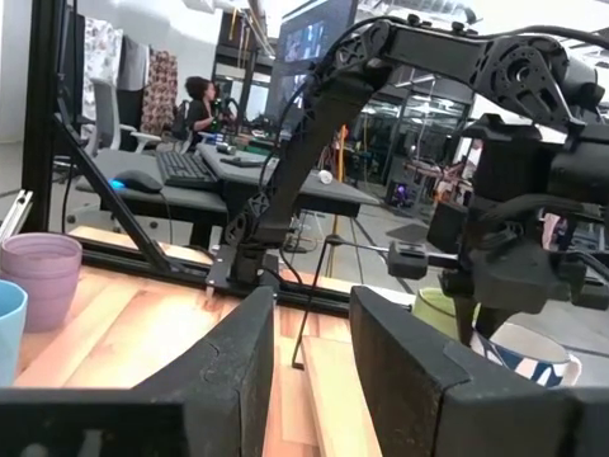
Give the range difference of point (249, 260) relative to point (146, 337). Give it in mm. -> Approx. 173 millimeters.
Would point (517, 107) be more than 200 millimeters from the camera in this shot? Return a boolean. -> True
Along the viewing direction, how far away is point (360, 353)? Give it in mm. -> Approx. 93 millimeters.
Work out whether point (218, 70) or point (561, 86) is the more distant one. -> Point (218, 70).
